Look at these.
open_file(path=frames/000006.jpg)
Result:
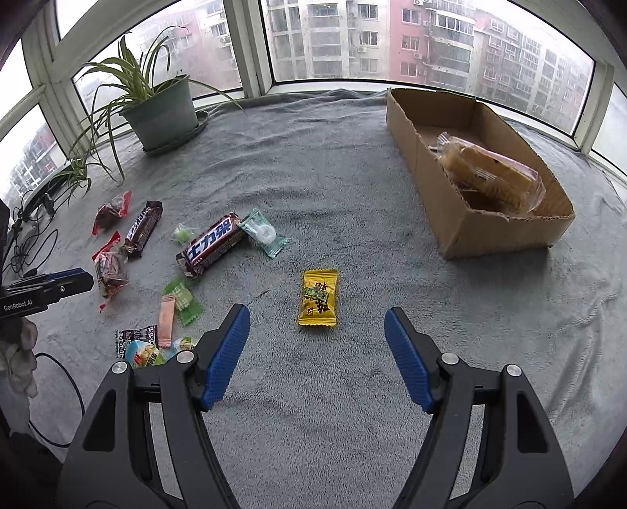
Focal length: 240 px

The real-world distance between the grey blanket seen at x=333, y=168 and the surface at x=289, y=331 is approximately 7 inches.
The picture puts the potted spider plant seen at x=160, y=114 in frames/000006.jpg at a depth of 12 inches.
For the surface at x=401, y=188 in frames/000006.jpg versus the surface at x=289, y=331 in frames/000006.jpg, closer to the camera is the surface at x=289, y=331 in frames/000006.jpg.
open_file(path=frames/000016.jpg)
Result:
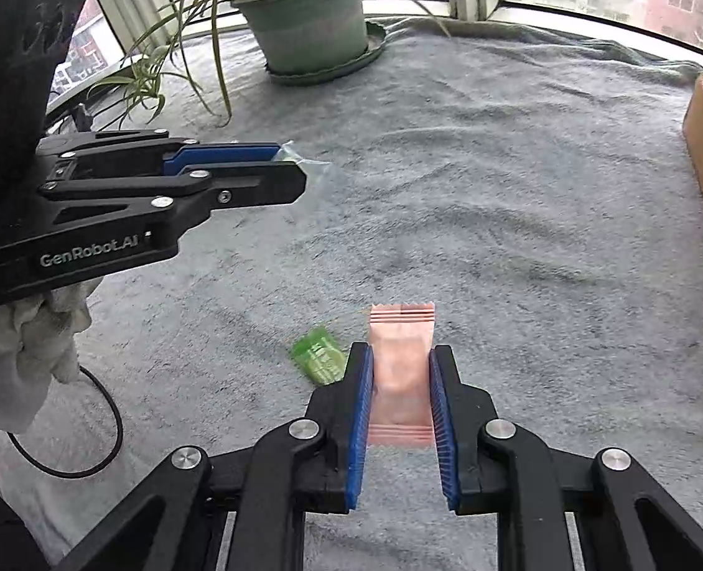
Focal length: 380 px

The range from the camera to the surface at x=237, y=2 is 12 inches.
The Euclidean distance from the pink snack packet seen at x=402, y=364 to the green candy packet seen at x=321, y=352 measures 4 inches.
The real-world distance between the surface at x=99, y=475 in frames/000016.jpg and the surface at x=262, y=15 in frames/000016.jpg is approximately 16 inches.
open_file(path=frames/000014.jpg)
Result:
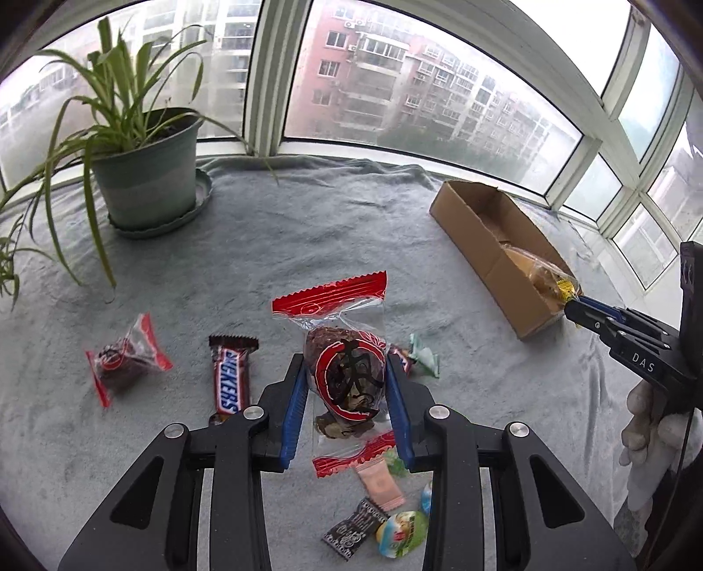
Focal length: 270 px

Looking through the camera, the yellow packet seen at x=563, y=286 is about 10 inches away.
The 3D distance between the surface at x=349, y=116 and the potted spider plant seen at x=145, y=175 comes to 14 inches.
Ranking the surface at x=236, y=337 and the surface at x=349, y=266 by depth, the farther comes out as the surface at x=349, y=266.
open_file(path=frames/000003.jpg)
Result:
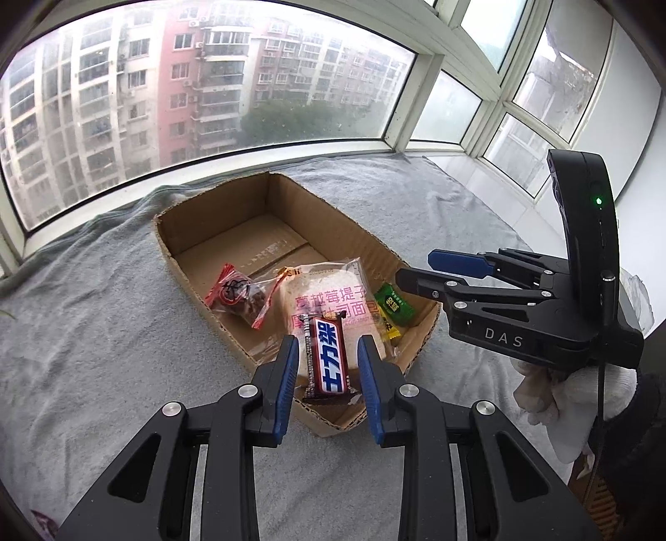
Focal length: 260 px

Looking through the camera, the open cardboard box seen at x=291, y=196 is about 12 inches away.
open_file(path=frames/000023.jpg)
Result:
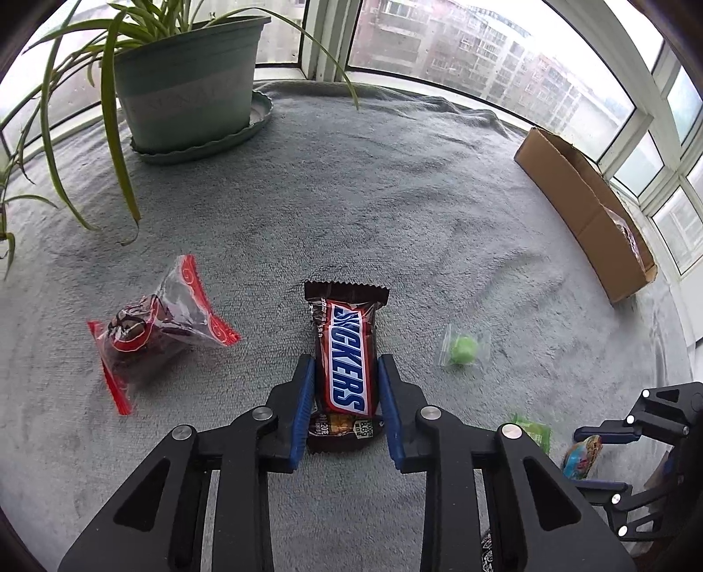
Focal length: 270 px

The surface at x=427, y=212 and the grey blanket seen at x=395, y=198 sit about 1 inch from each other.
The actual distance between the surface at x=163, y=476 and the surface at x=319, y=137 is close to 10 inches.
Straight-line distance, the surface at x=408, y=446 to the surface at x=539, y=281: 8 inches.
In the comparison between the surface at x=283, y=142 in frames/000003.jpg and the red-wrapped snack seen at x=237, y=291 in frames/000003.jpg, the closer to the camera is the red-wrapped snack seen at x=237, y=291 in frames/000003.jpg.
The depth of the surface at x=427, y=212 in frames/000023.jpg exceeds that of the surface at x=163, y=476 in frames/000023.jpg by 6 inches.
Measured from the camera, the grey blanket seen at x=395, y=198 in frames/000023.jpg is 8 inches away.
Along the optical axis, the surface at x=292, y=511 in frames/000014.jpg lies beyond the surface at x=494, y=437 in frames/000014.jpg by 3 inches.
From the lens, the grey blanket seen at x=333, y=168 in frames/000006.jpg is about 11 inches away.
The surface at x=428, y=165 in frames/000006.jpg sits 7 inches from the camera.
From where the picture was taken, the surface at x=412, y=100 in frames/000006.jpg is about 11 inches away.
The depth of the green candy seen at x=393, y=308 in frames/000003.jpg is 10 inches.
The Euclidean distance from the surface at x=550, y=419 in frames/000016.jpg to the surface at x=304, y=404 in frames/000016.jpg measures 5 inches.
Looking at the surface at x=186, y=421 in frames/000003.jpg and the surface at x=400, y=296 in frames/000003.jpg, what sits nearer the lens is the surface at x=186, y=421 in frames/000003.jpg.
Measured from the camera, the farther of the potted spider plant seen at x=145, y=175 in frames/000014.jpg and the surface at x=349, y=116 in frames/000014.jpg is the surface at x=349, y=116 in frames/000014.jpg.
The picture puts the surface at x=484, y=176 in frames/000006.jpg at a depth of 6 inches.
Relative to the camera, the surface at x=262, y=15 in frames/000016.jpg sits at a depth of 12 inches.
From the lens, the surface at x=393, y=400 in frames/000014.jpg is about 4 inches away.
